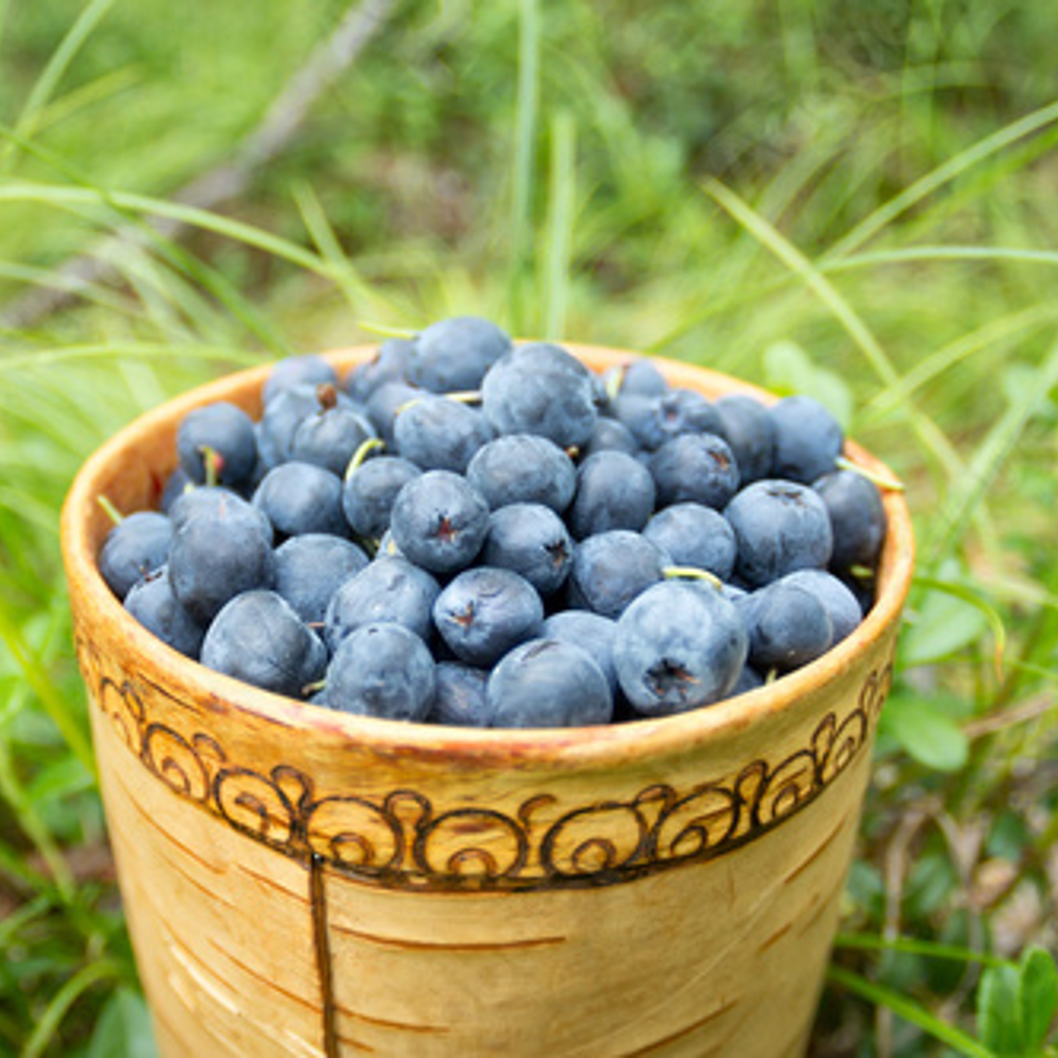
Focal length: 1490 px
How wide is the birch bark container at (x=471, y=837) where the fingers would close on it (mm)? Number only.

73

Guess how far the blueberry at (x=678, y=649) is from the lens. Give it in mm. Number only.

141

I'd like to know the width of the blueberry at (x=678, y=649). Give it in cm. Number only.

1.3

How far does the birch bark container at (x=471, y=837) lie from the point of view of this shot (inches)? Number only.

5.5

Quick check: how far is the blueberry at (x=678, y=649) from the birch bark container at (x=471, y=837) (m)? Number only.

0.026

